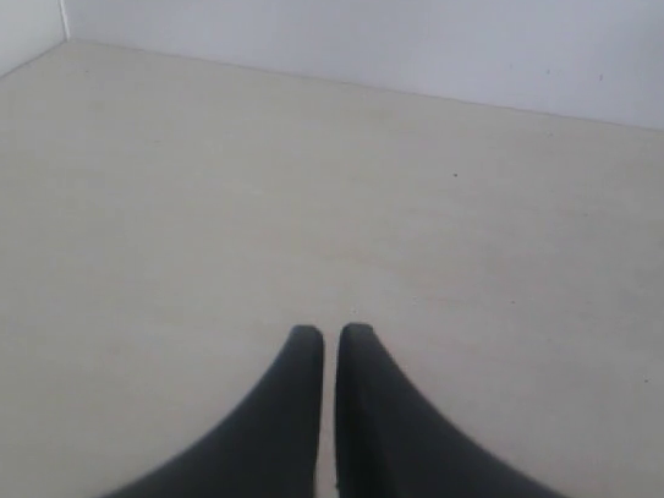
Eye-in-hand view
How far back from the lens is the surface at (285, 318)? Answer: Looks like 0.369 m.
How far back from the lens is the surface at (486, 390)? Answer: Looks like 0.334 m.
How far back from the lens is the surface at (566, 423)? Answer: Looks like 0.320 m.
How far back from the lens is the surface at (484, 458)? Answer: Looks like 0.066 m.
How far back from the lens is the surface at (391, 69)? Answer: Looks like 0.642 m.
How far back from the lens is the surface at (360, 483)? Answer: Looks like 0.064 m.
